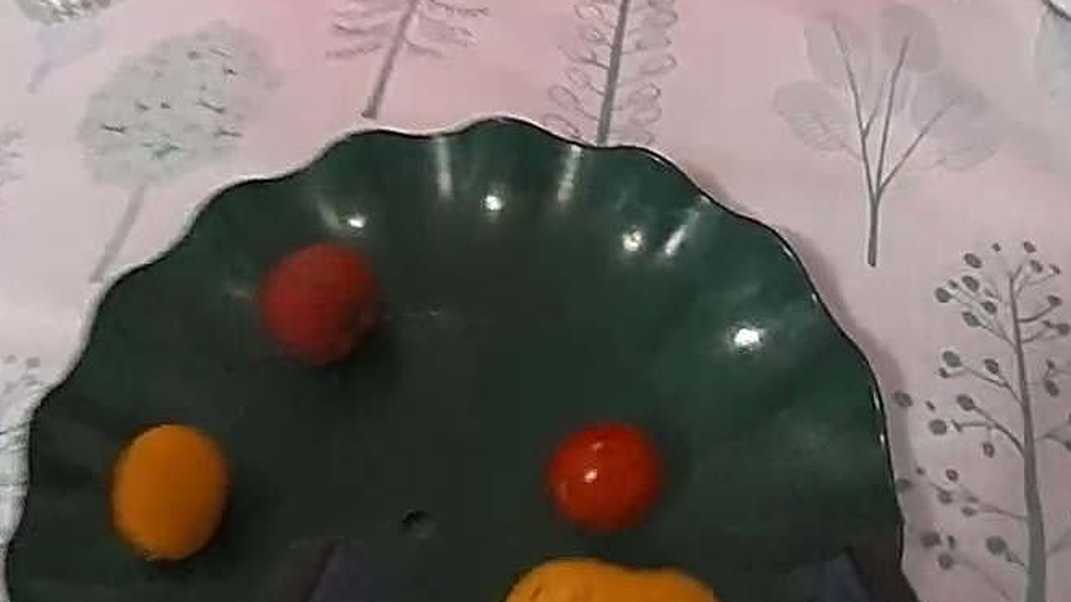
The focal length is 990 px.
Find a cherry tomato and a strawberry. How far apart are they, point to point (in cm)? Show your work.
Cherry tomato: pixel (605, 474), depth ≈ 24.1 cm
Strawberry: pixel (317, 298), depth ≈ 27.0 cm
Difference across the image ≈ 9.1 cm
Depth difference = 27.0 - 24.1 = 2.9 cm
Distance = √(difference across the image² + depth difference²) = √(9.1² + 2.9²) = 9.6 cm
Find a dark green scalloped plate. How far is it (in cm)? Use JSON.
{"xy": [714, 259], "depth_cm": 27.9}
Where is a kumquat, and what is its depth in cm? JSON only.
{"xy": [165, 491], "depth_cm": 24.2}
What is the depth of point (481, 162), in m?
0.302
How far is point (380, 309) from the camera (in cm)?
29.2
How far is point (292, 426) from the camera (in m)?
0.276
